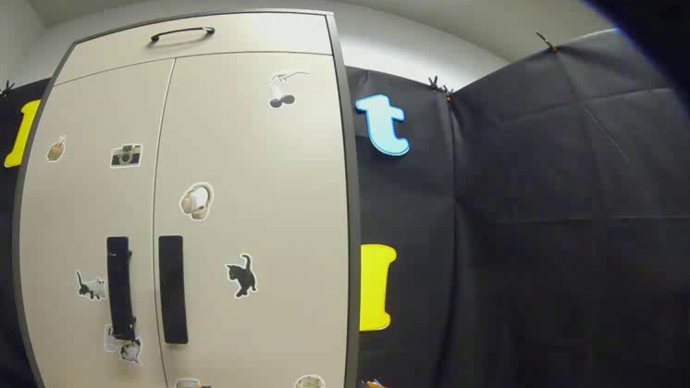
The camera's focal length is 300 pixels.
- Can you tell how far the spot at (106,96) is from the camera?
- 0.334 metres
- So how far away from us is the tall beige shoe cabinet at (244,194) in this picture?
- 0.357 metres
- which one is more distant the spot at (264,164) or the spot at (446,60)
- the spot at (446,60)
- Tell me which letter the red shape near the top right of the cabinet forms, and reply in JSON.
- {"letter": "t", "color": "light blue", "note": "The letter beside the upper right of the cabinet is light blue, not red."}
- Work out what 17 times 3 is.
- It is 51.
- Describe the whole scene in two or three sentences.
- A tall off-white cabinet with two doors and a drawer above them fills much of the view, and its doors carry stickers that include cats and a camera. Black fabric hangs around it, with a light blue letter and yellow letter shapes on it. Pale walls and ceiling show above the fabric.
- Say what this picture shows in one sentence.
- A pale cabinet decorated with stickers stands in front of black fabric that has large colourful letters on it.
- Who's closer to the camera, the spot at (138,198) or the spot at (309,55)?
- the spot at (138,198)
